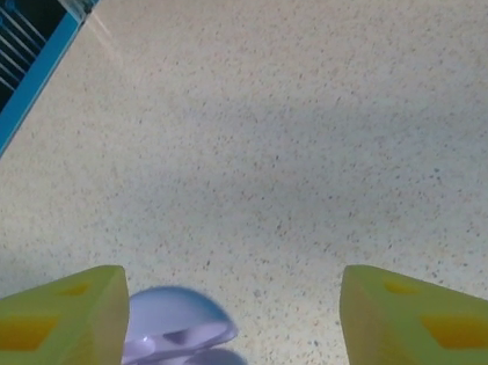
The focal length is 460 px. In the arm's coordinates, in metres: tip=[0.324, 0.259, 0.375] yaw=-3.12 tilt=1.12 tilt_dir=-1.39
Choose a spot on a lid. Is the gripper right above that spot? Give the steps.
Lid: pixel (176, 322)
Spot straight below the gripper: below the picture
Gap right in the picture ~ -0.035 m
Gap up in the picture ~ 0.006 m
Picture right, in the arm's axes = (cos(yaw), sin(yaw)) = (cos(-3.12), sin(-3.12)) = (-1.000, -0.022)
Picture up, in the arm's axes = (-sin(yaw), cos(yaw)) = (0.022, -1.000)
Move = gap right * picture right + gap up * picture up = -0.035 * (-1.000, -0.022) + 0.006 * (0.022, -1.000) = (0.035, -0.005) m
New position = tip + move = (0.324, 0.259) + (0.035, -0.005) = (0.359, 0.254) m
Length of the move = sqrt(0.035**2 + (-0.005)**2) = 0.035 m
Lined up (within 0.02 m)? 0.035 >= 0.02, so no
